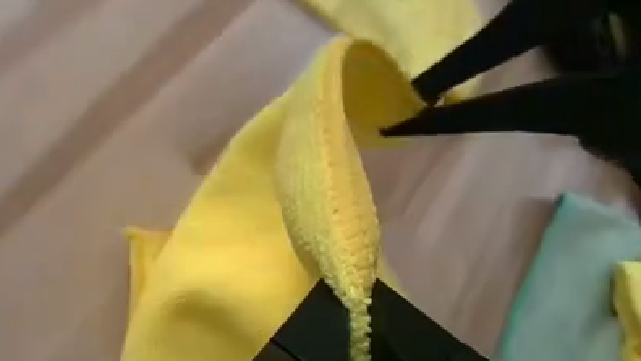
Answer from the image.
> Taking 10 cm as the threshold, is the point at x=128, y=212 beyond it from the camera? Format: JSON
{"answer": true}
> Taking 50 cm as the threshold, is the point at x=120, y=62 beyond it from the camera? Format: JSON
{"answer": false}
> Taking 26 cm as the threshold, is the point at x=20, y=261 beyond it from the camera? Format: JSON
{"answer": false}
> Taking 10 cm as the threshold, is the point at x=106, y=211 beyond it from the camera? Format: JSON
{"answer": true}
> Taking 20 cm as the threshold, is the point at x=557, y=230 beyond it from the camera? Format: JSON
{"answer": true}
